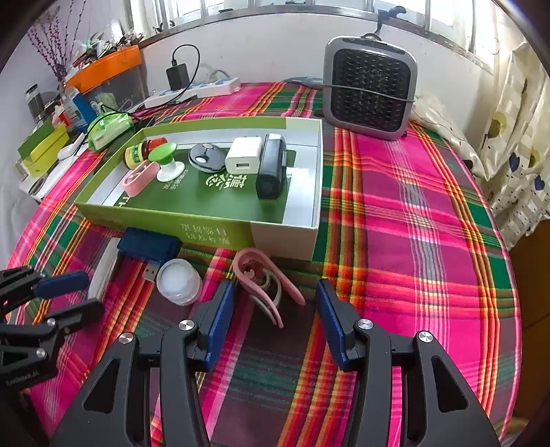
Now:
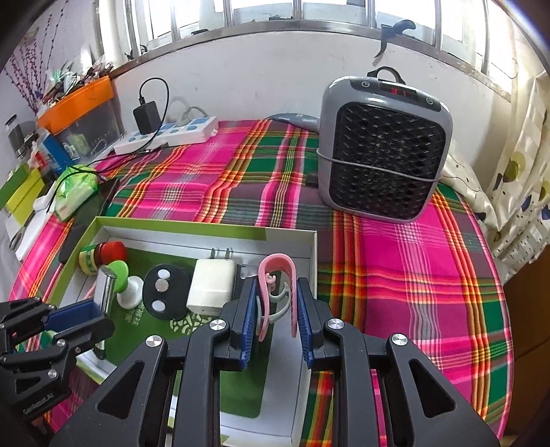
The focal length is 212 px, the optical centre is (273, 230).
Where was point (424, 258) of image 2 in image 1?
[407, 160]
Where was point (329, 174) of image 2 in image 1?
[330, 97]
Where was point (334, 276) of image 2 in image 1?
[336, 156]
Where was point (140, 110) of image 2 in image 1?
[172, 69]
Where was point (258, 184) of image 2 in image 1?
[277, 113]
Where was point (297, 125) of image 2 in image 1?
[307, 85]
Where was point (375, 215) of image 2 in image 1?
[365, 128]
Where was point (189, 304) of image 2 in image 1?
[227, 159]
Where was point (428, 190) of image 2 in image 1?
[403, 108]
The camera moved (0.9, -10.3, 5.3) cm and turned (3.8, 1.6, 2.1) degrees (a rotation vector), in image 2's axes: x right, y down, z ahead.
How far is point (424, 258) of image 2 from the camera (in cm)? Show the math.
Same point in image 1: (407, 160)
Lens distortion: too large to triangulate
Depth ≈ 16.5 cm
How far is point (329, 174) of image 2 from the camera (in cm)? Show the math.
Same point in image 1: (330, 97)
Lens distortion: too large to triangulate
Depth ≈ 17.3 cm
